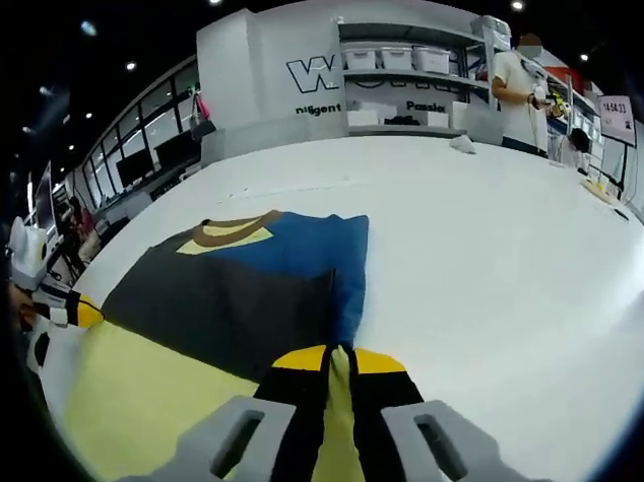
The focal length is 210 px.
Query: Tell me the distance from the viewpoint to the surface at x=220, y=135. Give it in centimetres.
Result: About 179.8 cm
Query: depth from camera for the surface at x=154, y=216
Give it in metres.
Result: About 0.448 m
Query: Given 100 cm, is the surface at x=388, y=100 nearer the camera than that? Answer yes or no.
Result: No
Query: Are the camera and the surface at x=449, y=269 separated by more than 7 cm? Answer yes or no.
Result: Yes
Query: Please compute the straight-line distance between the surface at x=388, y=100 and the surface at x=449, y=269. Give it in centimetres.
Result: About 254.3 cm
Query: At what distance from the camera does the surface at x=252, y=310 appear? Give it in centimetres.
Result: About 14.8 cm
